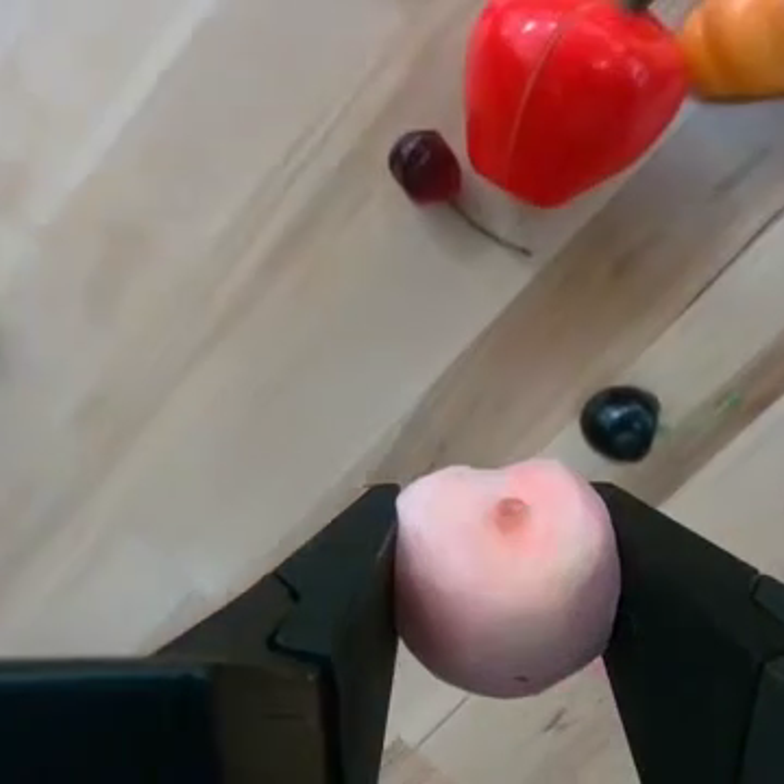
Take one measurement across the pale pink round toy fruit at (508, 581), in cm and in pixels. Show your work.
Physical size ≈ 3.0 cm
Edge pixels: (508, 467), (508, 697)
Size in pixels = 697 - 467 = 230 px
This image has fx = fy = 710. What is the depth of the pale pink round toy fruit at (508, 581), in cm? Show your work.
Distance = focal length * physical size / size in pixels = 710 * 3.0 / 230 = 9.3 cm
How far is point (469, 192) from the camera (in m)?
0.227
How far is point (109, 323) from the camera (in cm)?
24.6
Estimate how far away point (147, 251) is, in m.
0.240
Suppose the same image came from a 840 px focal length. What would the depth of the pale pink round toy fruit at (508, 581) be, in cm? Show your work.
Distance = focal length * physical size / size in pixels = 840 * 3.0 / 230 = 11.0 cm
